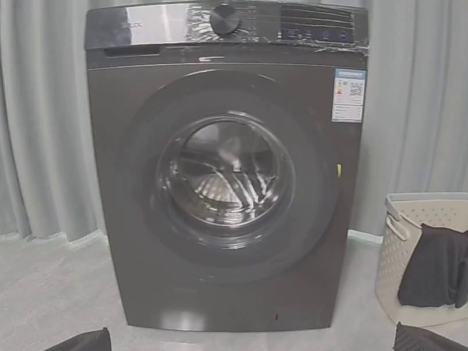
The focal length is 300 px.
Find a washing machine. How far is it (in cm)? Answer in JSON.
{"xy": [229, 107], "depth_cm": 61.1}
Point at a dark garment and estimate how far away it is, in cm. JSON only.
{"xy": [454, 266], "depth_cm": 67.7}
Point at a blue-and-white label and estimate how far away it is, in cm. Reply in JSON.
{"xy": [349, 86], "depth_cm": 59.3}
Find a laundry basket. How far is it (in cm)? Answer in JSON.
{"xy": [404, 223], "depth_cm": 77.1}
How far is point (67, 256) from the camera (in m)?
1.154
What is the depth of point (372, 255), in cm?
120.7
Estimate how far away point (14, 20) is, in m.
0.946
